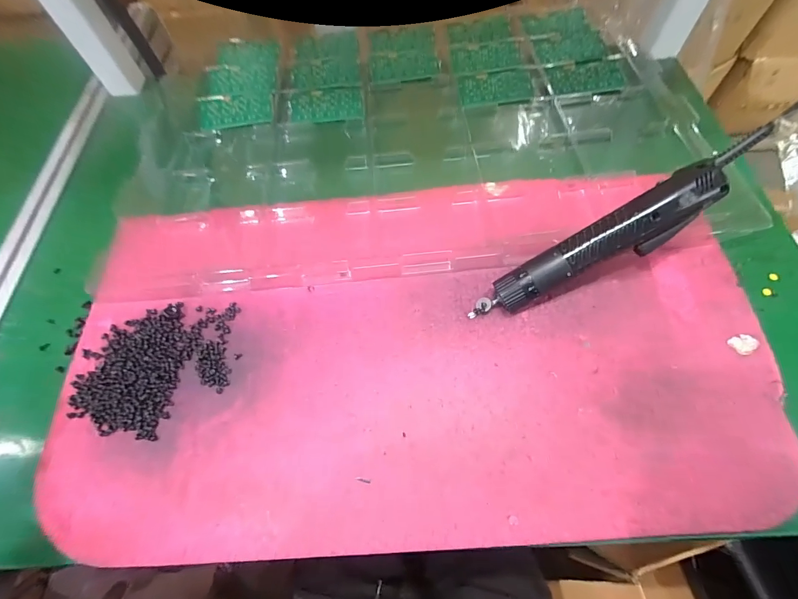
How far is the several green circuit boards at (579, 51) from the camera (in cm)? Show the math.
Opposite edges: (557, 10), (595, 95)
True span ~ 12.9 cm
Span in pixels = sqrt((595 - 557)**2 + (95 - 10)**2) = 93 px
Focal length ~ 380 px
Depth = focal length * true span / span in pixels = 380 * 12.9 / 93 = 52.7 cm
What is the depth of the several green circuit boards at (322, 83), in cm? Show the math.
Opposite edges: (326, 34), (326, 122)
True span ~ 12.2 cm
Span in pixels = 122 - 34 = 88 px
Depth = focal length * true span / span in pixels = 380 * 12.2 / 88 = 52.7 cm
